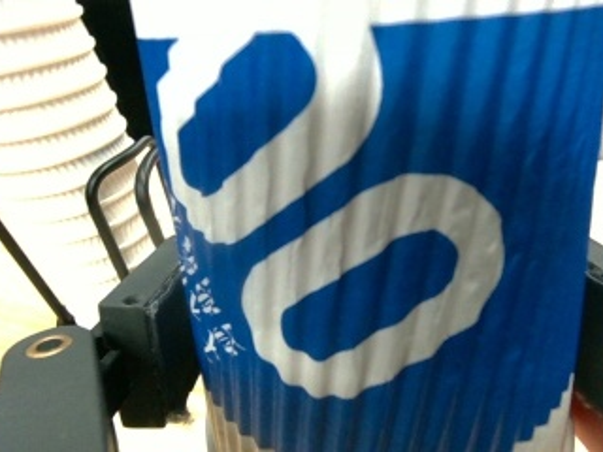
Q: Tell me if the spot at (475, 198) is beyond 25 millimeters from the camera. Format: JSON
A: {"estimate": true}
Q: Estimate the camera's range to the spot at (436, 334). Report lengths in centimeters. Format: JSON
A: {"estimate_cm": 5.2}
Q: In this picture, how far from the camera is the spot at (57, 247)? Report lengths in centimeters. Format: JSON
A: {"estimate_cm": 24.5}
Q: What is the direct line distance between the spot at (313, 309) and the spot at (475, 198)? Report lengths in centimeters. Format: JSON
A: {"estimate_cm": 2.4}
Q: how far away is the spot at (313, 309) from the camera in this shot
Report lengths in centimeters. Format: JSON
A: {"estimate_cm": 5.2}
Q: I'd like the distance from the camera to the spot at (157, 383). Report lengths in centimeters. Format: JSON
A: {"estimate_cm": 7.1}
